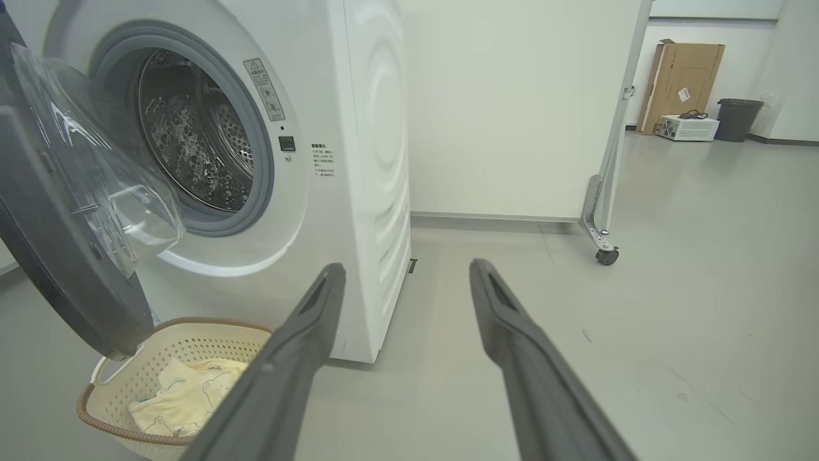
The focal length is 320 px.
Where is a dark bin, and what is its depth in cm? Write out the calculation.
Pixel: (736, 118)
Endpoints: (716, 118), (753, 121)
Apparent span = sqrt((753 - 716)^2 + (121 - 118)^2) = 37 px
Physical span: about 26.1 cm
Distance = focal length * physical span / apparent span = 320 * 26.1 / 37 = 225.7 cm
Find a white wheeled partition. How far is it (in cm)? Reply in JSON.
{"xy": [512, 109], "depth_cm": 97.6}
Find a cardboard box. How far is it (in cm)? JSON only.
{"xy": [681, 83], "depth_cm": 243.4}
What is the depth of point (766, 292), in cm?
82.7
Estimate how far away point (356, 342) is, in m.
0.623
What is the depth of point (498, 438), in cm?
53.9
